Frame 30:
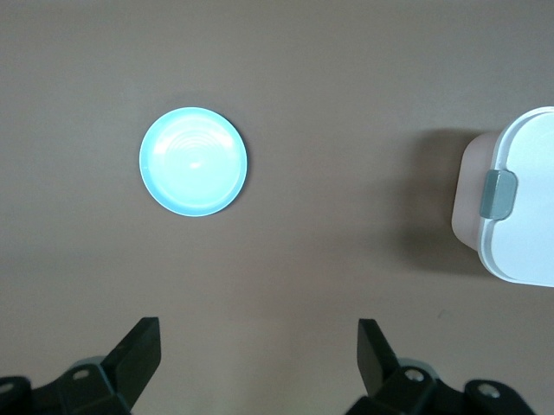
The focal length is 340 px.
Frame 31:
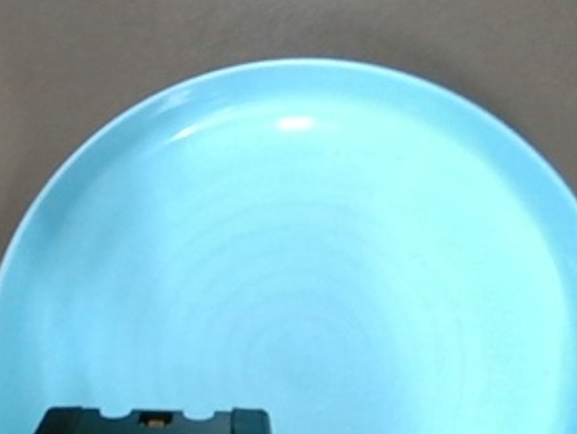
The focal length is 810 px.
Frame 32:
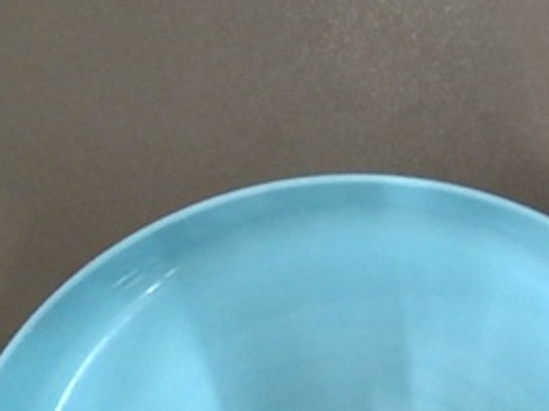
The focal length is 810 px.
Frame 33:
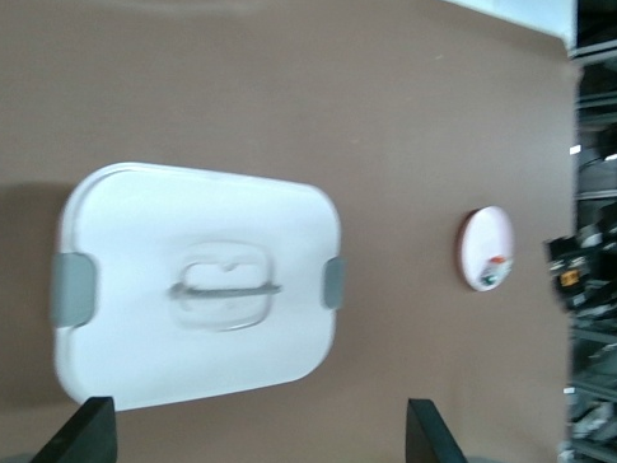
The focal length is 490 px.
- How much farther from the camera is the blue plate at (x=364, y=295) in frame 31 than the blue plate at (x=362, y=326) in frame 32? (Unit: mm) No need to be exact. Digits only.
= 67
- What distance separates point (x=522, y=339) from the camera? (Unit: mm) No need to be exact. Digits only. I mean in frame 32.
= 176
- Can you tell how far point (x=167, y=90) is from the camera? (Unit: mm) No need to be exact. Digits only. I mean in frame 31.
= 227
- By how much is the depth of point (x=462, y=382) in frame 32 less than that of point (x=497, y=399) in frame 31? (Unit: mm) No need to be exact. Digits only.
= 73
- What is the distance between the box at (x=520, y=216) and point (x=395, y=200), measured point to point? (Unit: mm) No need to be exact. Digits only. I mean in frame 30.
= 195
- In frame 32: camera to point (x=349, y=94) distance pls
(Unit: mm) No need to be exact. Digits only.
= 185
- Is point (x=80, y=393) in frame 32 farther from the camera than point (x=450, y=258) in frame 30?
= No
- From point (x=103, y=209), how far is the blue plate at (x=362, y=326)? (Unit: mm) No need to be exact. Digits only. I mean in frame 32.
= 66
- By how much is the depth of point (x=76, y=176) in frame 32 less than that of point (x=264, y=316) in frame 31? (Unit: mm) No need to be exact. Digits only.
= 53
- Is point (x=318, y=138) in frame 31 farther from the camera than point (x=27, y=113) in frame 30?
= No
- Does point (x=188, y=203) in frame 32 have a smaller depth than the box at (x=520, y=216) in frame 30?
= Yes
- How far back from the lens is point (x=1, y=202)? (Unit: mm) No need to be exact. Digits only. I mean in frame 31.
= 244
